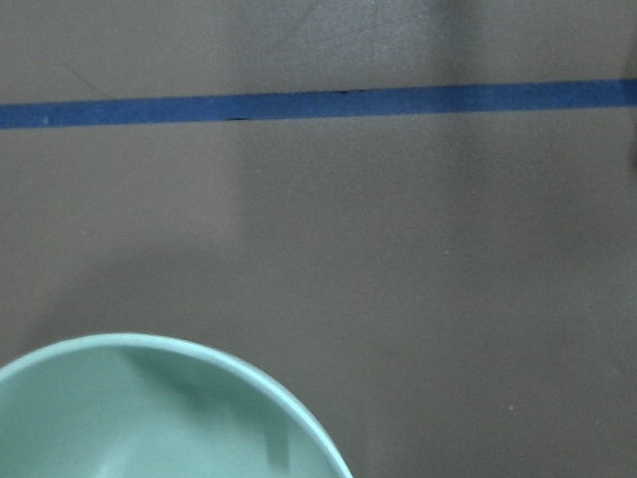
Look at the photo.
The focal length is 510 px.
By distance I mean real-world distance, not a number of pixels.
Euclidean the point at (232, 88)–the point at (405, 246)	8.8 centimeters.
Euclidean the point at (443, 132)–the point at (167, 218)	10.8 centimeters.
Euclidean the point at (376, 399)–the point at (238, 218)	8.3 centimeters.
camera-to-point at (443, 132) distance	18.6 centimeters.
